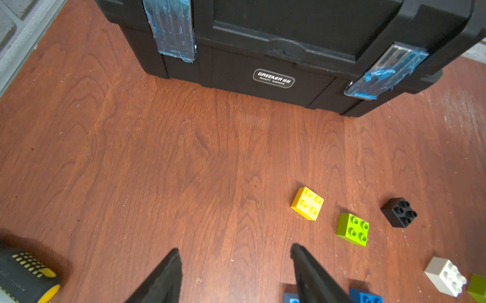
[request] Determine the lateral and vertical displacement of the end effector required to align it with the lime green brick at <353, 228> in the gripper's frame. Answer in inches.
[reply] 6.2in to the right, 4.2in down
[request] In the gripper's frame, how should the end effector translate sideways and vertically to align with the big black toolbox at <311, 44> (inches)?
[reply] 3.1in to the right, 4.1in up
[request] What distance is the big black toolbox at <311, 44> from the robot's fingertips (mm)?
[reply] Roughly 203mm
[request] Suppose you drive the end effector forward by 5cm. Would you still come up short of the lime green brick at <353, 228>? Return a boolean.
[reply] True
